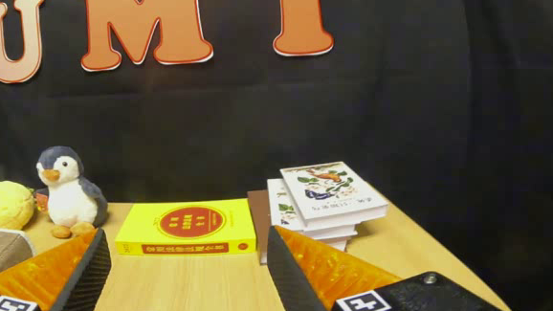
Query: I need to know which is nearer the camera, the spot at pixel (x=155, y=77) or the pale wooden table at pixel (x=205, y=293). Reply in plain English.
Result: Closer: the pale wooden table at pixel (x=205, y=293)
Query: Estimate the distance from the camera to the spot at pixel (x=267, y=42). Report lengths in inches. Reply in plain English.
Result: Somewhere near 29.3 inches.
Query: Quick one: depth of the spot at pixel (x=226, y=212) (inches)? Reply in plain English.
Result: 24.5 inches from the camera.
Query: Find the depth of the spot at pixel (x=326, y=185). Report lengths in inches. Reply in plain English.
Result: I'd say 24.3 inches.
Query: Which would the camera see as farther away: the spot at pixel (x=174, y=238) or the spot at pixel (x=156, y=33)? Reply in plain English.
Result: The spot at pixel (x=156, y=33) lies farther out.
